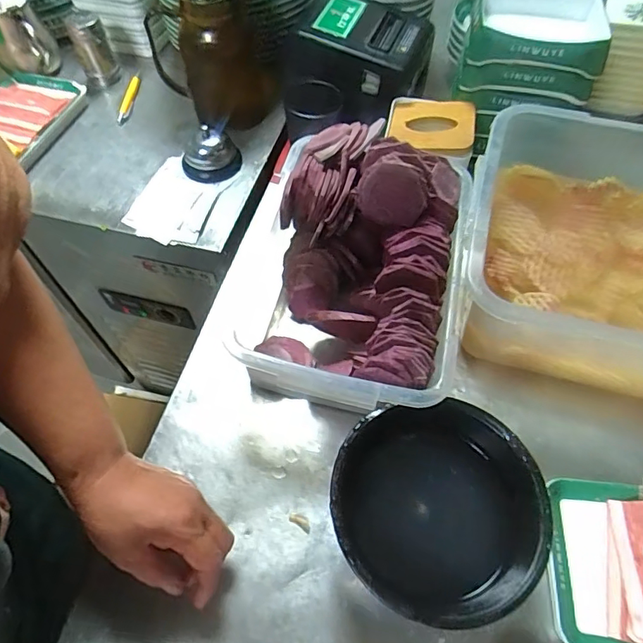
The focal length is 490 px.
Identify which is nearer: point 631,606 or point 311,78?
point 631,606

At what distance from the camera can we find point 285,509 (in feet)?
1.53

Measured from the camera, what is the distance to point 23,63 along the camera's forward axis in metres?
0.75

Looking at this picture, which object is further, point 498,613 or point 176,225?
point 176,225

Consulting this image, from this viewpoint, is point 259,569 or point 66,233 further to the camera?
point 66,233

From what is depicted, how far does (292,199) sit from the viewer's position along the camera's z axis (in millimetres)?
539

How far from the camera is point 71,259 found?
73.1 cm

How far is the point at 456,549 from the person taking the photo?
43.5 centimetres

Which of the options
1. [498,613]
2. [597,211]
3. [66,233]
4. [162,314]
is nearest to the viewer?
[498,613]

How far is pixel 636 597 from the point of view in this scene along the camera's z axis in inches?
16.14

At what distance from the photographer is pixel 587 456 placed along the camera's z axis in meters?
0.49

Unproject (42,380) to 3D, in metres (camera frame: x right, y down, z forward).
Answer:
(-0.202, 0.042, 0.357)

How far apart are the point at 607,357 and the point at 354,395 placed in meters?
0.24

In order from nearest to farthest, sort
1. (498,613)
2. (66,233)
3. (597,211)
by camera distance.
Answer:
(498,613)
(597,211)
(66,233)

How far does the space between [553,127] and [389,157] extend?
0.831 ft

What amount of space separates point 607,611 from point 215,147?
65.0 centimetres

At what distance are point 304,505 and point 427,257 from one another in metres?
0.27

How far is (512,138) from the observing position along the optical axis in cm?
61.5

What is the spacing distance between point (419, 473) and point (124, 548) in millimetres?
254

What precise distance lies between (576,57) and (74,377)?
689 millimetres

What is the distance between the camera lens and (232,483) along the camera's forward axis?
1.572 ft

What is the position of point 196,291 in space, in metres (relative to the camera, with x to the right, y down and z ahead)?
(-0.183, -0.044, 0.714)

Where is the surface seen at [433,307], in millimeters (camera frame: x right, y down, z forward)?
(108, -13, 467)
